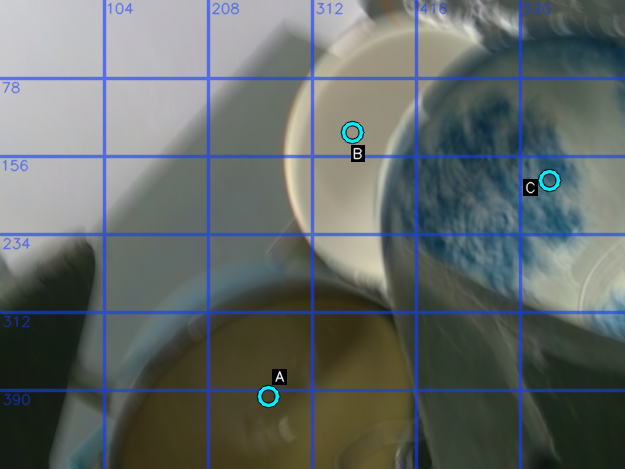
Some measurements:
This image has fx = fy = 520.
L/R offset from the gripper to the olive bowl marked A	right 1cm
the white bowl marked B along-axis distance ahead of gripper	9cm
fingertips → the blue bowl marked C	14cm
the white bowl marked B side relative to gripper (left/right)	right
